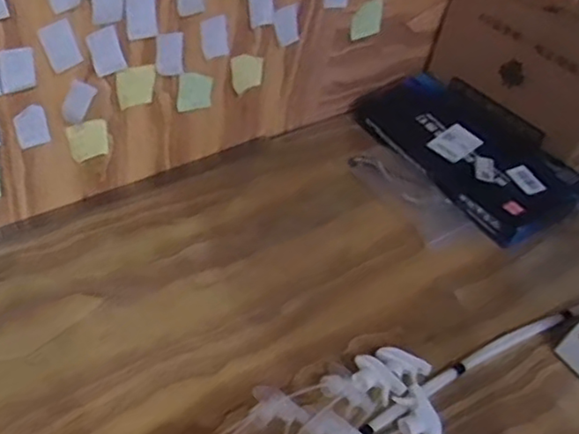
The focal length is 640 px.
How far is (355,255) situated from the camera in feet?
4.30

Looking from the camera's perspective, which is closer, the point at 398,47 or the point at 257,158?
the point at 257,158

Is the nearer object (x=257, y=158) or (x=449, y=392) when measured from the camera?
(x=449, y=392)

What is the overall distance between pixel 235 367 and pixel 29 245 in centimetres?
46.4

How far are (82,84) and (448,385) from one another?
77.2 centimetres

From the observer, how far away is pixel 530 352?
3.675 ft

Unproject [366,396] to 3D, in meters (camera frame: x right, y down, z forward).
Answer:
(0.116, 0.276, 0.984)

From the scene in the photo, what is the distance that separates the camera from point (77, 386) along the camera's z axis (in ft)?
3.47

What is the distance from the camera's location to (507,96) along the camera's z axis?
1.51 metres

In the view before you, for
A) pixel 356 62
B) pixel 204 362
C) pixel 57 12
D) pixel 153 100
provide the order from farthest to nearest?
pixel 356 62 → pixel 153 100 → pixel 204 362 → pixel 57 12

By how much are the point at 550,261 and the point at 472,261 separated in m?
0.16

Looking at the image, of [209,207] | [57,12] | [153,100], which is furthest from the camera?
[209,207]

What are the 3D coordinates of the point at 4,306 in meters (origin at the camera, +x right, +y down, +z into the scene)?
(-0.520, 0.164, 1.121)

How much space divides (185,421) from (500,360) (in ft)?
1.79

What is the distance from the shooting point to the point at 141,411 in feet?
3.07

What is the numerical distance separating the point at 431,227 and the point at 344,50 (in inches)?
16.59

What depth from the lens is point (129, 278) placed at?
1223mm

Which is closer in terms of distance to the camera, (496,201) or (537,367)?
(537,367)

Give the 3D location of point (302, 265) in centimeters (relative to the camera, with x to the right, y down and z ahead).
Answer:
(3.1, 12.1, 159.6)

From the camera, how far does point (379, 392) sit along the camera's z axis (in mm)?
986

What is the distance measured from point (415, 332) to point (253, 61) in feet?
1.94

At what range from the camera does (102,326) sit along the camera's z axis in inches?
43.18

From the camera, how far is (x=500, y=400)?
1.06 metres
